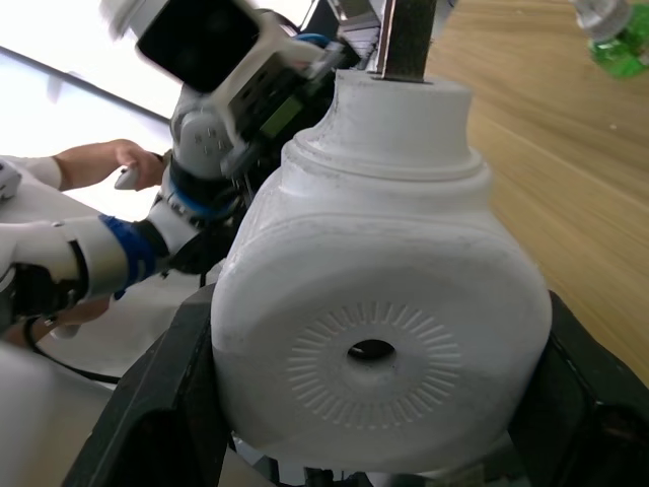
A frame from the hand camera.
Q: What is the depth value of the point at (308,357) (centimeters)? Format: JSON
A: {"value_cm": 6.8}
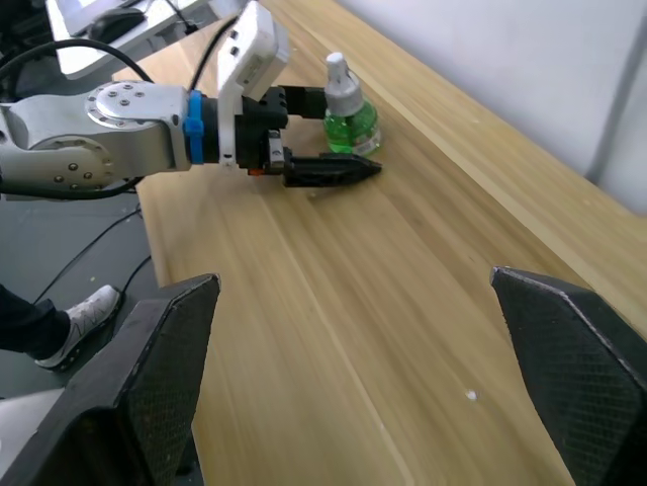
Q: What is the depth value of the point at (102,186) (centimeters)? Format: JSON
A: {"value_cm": 27.7}
